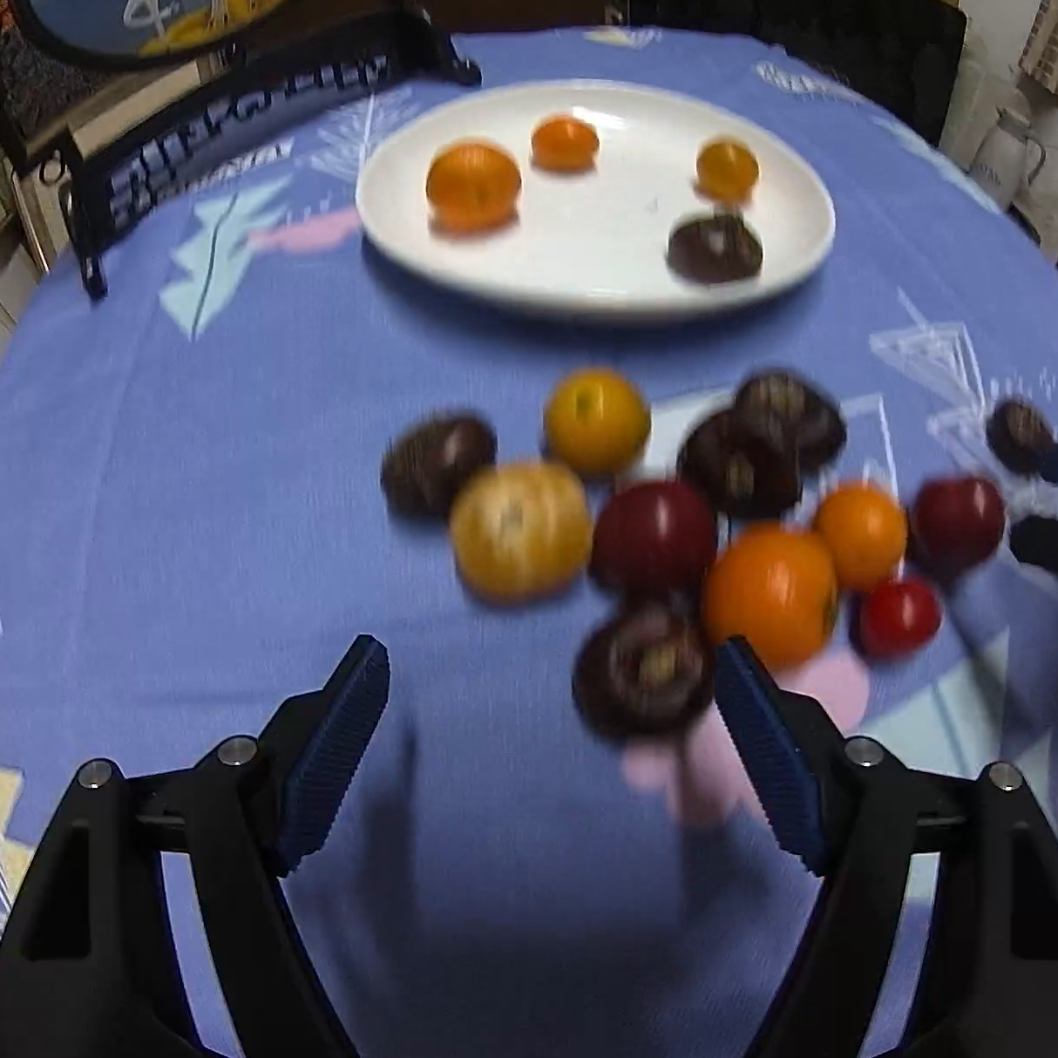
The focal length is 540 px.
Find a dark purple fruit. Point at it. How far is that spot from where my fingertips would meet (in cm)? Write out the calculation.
Where the fingertips would meet: at (548, 647), depth: about 13.1 cm
Dark purple fruit: at (437, 456), depth: about 16.3 cm
Ahead = object depth - fingertip depth = 16.3 - 13.1 = 3.2 cm
Right of the fingertips: about -3.4 cm
Down from the fingertips: about -5.1 cm
Distance = sqrt(ahead^2 + right^2 + down^2) = sqrt(3.2^2 + (-3.4)^2 + (-5.1)^2) = 6.9 cm
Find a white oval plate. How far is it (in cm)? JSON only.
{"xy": [583, 247], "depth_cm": 24.0}
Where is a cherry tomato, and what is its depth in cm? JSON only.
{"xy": [898, 617], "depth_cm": 14.1}
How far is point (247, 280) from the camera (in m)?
0.252
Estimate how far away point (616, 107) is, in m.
0.295
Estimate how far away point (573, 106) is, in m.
0.296
